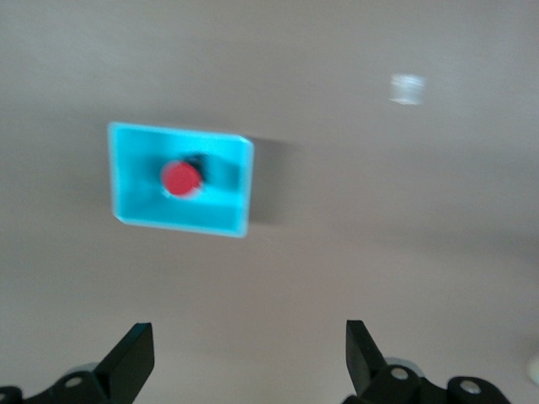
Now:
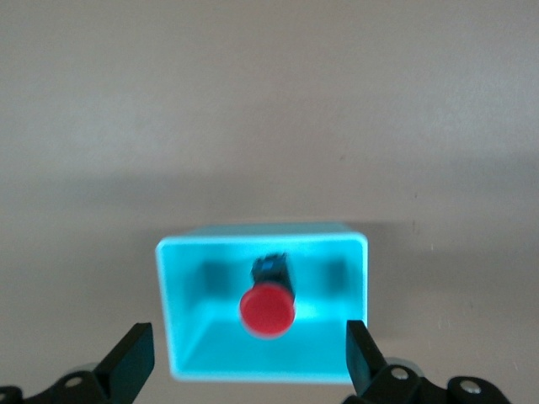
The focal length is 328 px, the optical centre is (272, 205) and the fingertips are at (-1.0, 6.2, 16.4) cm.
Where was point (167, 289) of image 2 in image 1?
[118, 161]
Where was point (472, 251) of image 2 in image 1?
[334, 170]
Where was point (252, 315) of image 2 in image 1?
[168, 180]
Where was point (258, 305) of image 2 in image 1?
[173, 174]
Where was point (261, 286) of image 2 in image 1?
[179, 162]
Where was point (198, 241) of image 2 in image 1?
[143, 128]
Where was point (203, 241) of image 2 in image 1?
[147, 128]
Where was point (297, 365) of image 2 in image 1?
[198, 221]
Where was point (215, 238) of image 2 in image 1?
[152, 129]
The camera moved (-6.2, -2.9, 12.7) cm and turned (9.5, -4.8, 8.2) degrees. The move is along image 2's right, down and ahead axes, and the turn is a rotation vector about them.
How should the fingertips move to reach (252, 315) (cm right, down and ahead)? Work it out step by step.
Match in image 1: (168, 180)
Lens distortion: small
Without the rotation = (168, 180) rotated by (-9.5, 4.8, -8.2) degrees = (199, 247)
Disparity in y = 247 - 315 = -68 px
Pixels from centre = 247 - 205 = 42 px
Depth = (focal length × move down - pixels from centre × move ahead) / disparity = (328 × (-2.9) - 42 × 12.7) / (-68) = (-951.2 - 533.4) / (-68) = -1484.6 / (-68) = 21.8 cm
Right of the camera = (x - centre x) × depth / focal length = (252 - 272) × 21.8 / 328 = -1.3 cm
Down from the camera = (y - centre y) × depth / focal length = (315 - 205) × 21.8 / 328 = 7.3 cm
From the fingertips = (right, down, depth) - fingertips = (-1.3, 7.3, 21.8) - (-1.0, 6.2, 16.4) = (-0.3, 1.1, 5.4) cm
Is that point where the fingertips would close? no
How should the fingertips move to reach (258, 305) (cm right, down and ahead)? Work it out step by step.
Match in image 1: (173, 174)
Lens distortion: small
Without the rotation = (173, 174) rotated by (-9.5, 4.8, -8.2) degrees = (203, 241)
Disparity in y = 241 - 305 = -64 px
Pixels from centre = 241 - 205 = 36 px
Depth = (focal length × move down - pixels from centre × move ahead) / disparity = (328 × (-2.9) - 36 × 12.7) / (-64) = (-951.2 - 457.2) / (-64) = -1408.4 / (-64) = 22.0 cm
Right of the camera = (x - centre x) × depth / focal length = (258 - 272) × 22.0 / 328 = -0.9 cm
Down from the camera = (y - centre y) × depth / focal length = (305 - 205) × 22.0 / 328 = 6.7 cm
From the fingertips = (right, down, depth) - fingertips = (-0.9, 6.7, 22.0) - (-1.0, 6.2, 16.4) = (0.1, 0.5, 5.6) cm
Is that point where the fingertips would close? no
